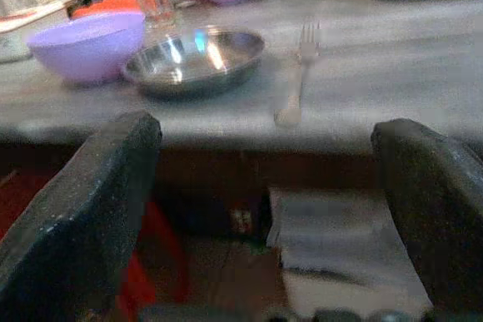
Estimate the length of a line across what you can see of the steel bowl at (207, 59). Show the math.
Actual span ~ 14.2 cm
Opposite edges: (126, 75), (262, 50)
Span in the image = sqrt((262 - 126)**2 + (75 - 50)**2) = 138 px
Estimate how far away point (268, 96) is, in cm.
30.4
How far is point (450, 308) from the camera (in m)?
0.068
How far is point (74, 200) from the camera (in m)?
0.061
